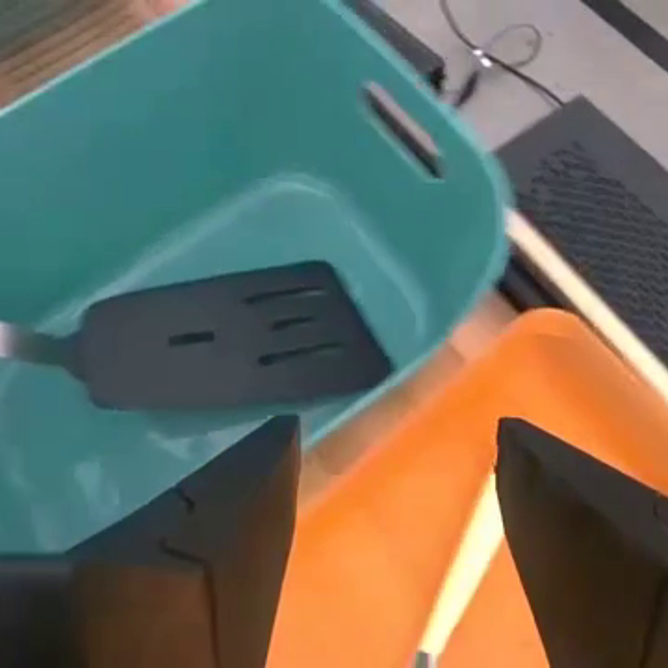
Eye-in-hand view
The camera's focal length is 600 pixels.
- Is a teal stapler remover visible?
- No.
- Left of the end effector or right of it, where's the black slotted spatula seen at [227, 334]?
- Left.
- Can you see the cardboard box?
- No.
